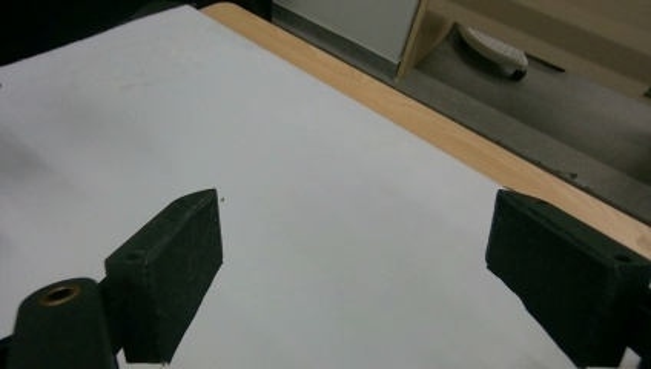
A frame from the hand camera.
> How far is the spot at pixel (567, 40) from where the picture was taken?
(A) 4353 mm (B) 2187 mm (C) 1099 mm (D) 8663 mm
C
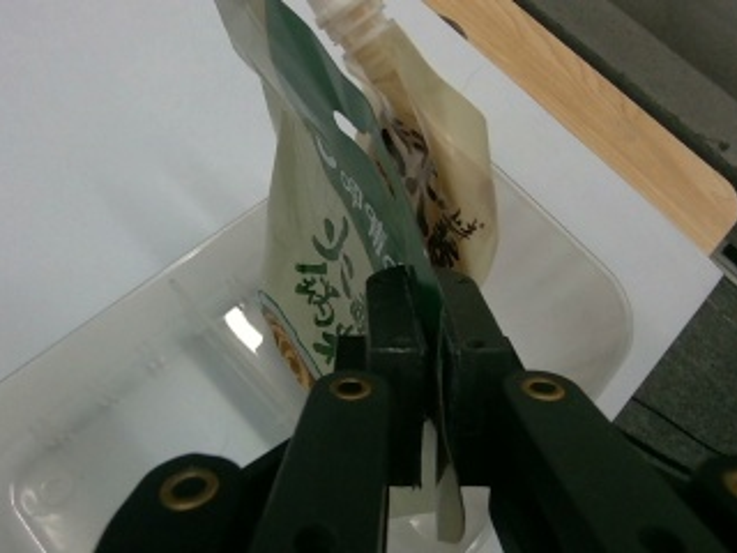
> How far is the spot at pixel (496, 213) from where the picture was taken?
(A) 37 mm (B) 117 mm (C) 66 mm (D) 208 mm
B
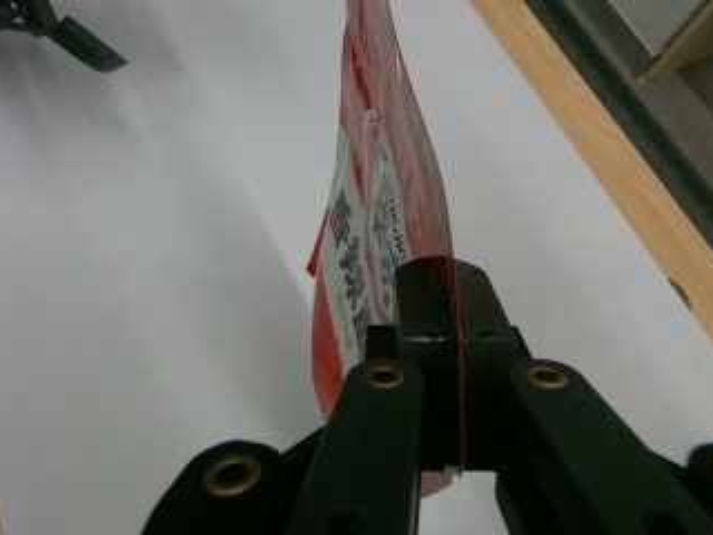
> How far is the spot at pixel (433, 90) from where the picture was taken?
(A) 205 mm (B) 442 mm
B
